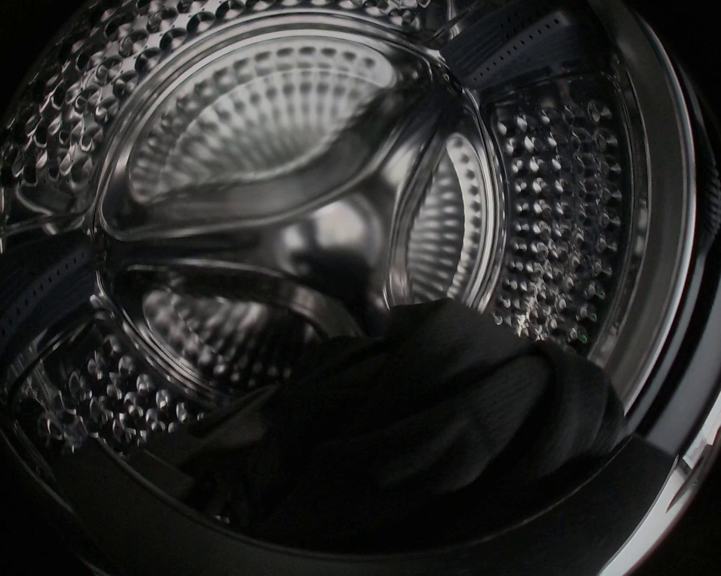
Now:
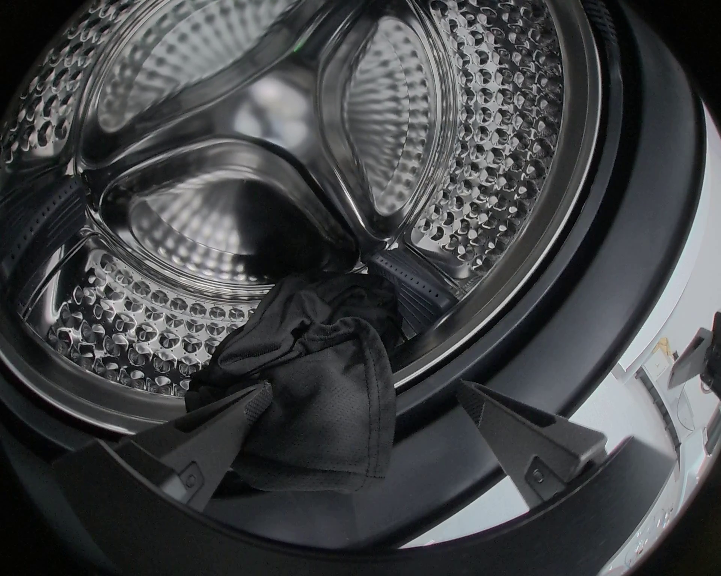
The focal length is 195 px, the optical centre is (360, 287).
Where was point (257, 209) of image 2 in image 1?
[288, 335]
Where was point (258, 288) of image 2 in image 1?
hidden
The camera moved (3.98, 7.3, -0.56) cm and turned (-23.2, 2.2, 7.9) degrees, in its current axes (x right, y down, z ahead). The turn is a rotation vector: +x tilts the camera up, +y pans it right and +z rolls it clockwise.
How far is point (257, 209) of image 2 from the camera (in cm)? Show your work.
Same point in image 1: (288, 335)
Lens distortion: too large to triangulate
Depth ≈ 20.5 cm
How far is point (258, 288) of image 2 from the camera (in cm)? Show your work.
Same point in image 1: hidden, so can't triangulate
Depth ≈ 26.3 cm
